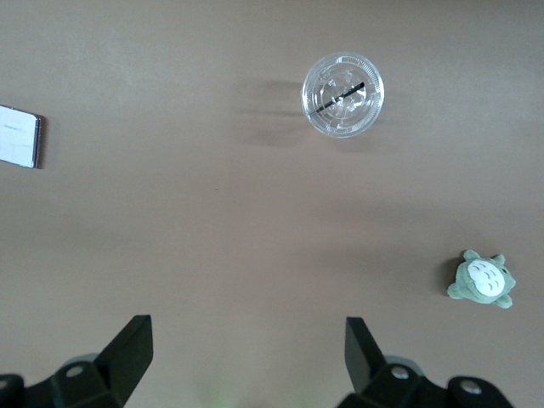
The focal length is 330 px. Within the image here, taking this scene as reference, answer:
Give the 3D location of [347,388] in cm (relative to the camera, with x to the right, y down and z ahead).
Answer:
(14.7, 36.8, 65.5)

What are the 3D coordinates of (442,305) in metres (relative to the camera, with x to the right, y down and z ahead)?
(0.318, 0.190, 0.618)

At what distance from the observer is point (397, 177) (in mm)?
560

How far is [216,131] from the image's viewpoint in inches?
21.06

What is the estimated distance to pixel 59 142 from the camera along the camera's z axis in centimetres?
53.3

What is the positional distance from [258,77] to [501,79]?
39.1cm

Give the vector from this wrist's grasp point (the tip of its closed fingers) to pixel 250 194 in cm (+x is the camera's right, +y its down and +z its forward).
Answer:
(-3.0, -7.9, 39.6)

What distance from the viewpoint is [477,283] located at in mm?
537

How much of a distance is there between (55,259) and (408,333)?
0.666 m

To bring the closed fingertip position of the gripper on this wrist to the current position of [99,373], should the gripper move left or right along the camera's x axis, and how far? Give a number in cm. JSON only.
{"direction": "left", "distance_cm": 4.8}

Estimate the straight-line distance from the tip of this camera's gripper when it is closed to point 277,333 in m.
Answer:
0.495

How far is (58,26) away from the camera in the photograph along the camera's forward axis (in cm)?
49.4

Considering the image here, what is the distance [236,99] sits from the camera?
1.720ft

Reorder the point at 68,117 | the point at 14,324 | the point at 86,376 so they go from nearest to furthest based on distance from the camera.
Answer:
the point at 86,376 < the point at 68,117 < the point at 14,324

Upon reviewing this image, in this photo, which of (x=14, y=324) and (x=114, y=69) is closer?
(x=114, y=69)

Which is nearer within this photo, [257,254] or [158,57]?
[158,57]

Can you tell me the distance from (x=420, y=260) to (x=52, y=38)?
0.708 m

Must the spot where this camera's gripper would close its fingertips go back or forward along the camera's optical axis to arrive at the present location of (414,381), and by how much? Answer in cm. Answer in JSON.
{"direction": "back", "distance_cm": 6.3}

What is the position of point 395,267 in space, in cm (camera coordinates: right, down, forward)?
(22.1, 11.3, 59.8)

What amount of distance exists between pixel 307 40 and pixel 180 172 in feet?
0.959

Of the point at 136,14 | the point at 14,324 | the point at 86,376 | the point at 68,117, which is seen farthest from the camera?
the point at 14,324

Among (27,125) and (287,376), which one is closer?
(27,125)

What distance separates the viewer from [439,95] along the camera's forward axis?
530 millimetres

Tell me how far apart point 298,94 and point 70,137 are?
376mm

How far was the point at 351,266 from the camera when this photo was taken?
595 millimetres

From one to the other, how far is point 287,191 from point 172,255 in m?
0.233

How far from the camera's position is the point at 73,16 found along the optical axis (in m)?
0.491
